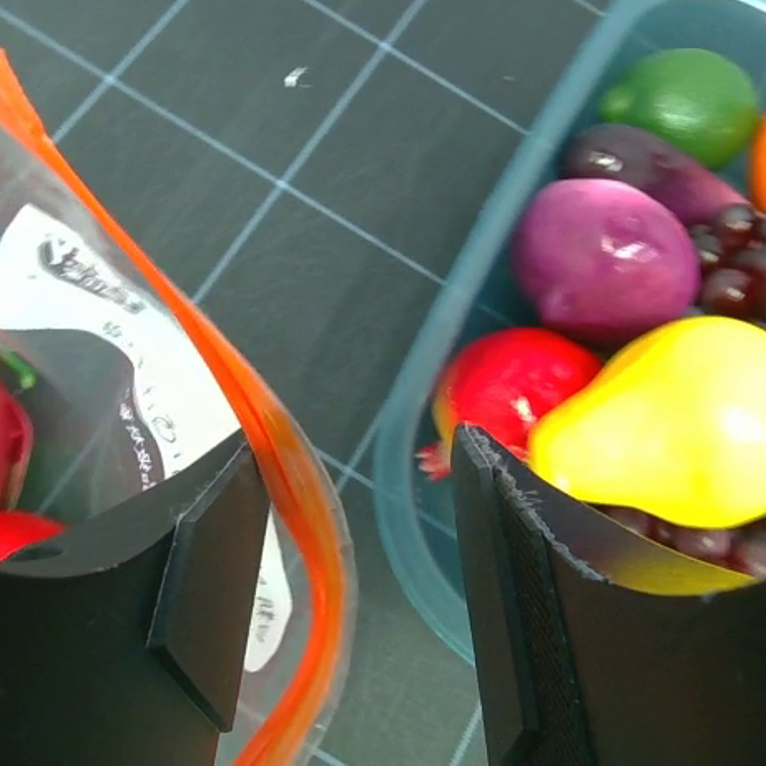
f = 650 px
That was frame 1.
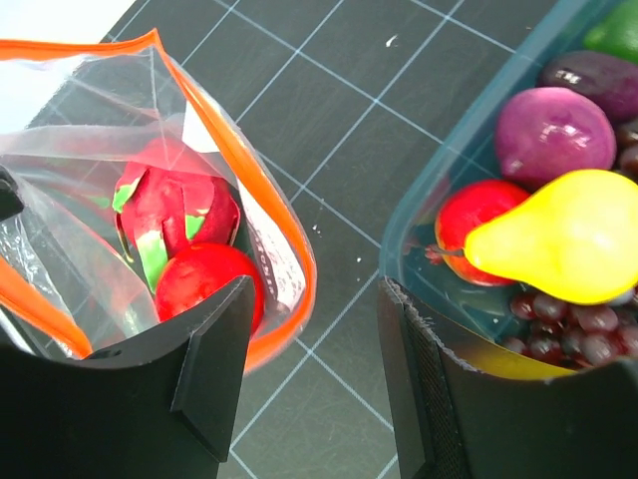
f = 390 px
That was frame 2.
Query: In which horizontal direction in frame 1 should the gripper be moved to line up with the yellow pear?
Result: Right
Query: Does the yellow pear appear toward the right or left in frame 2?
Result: Right
